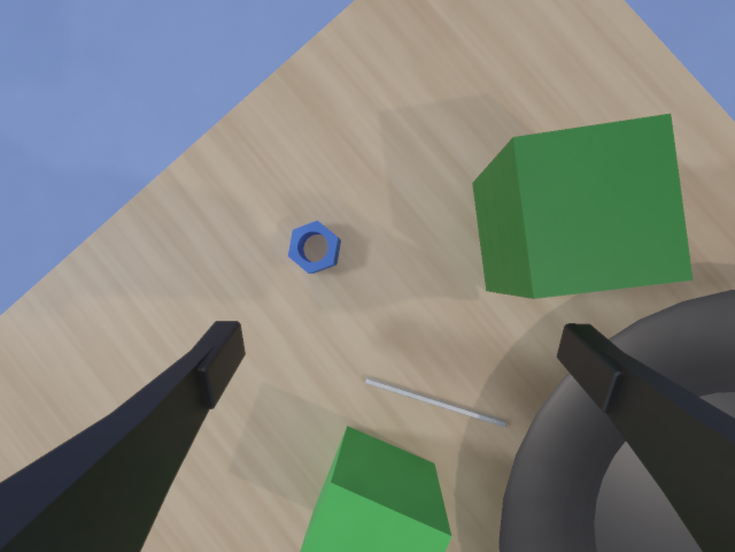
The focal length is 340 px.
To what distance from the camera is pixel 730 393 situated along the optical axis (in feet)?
0.440

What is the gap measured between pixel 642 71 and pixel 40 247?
0.277m

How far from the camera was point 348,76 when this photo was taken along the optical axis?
5.83 inches

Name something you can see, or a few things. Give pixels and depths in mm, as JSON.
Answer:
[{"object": "block", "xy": [583, 211], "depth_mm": 95}, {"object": "nut", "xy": [301, 240], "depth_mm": 143}]

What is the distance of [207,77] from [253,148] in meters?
0.039

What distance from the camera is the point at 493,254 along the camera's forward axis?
0.128 metres

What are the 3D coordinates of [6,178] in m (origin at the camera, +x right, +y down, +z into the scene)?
(-0.170, -0.046, 0.160)

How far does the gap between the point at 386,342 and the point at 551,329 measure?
7.0 cm

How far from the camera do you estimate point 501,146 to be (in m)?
0.144

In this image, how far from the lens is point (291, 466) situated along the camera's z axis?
0.150 m

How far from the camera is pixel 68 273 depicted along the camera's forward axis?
15.7cm

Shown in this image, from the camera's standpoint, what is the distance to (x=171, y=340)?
0.504ft

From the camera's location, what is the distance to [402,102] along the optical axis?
0.481ft

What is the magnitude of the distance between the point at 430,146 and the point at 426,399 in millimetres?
108

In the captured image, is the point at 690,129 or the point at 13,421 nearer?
the point at 690,129

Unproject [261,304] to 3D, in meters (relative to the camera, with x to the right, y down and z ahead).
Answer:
(-0.047, 0.013, 0.151)
